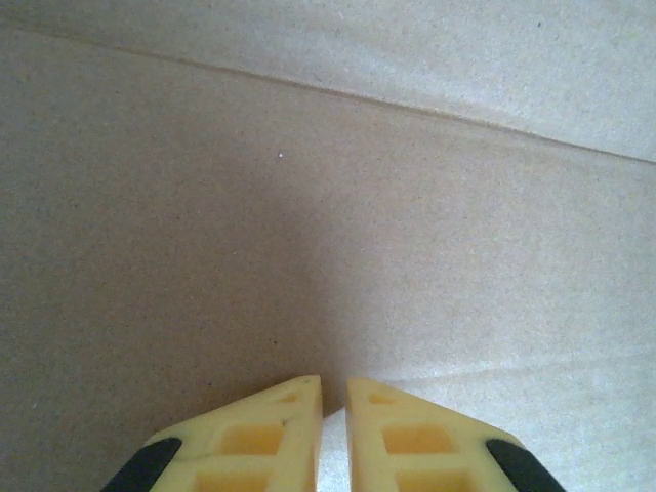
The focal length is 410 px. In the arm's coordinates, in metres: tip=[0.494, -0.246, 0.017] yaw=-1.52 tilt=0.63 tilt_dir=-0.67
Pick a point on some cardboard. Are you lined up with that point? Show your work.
Cardboard: at (221, 235)
Where the gripper would land, going straight down: (322, 388)
Gap right in the image ≈ -0.024 m
Gap up in the image ≈ 0.036 m
Image right, in the arm's axes = (cos(yaw), sin(yaw)) = (cos(-1.52), sin(-1.52)) = (0.051, -0.999)
Image up, in the arm's axes = (-sin(yaw), cos(yaw)) = (0.999, 0.051)
Move = gap right * image right + gap up * image up = -0.024 * (0.051, -0.999) + 0.036 * (0.999, 0.051) = (0.035, 0.026) m
Target = tip + move = (0.494, -0.246) + (0.035, 0.026) = (0.529, -0.220) m
Length of the move = sqrt(0.035^2 + 0.026^2) = 0.044 m
Lined up (within 0.02 m)? 0.044 >= 0.02, so no
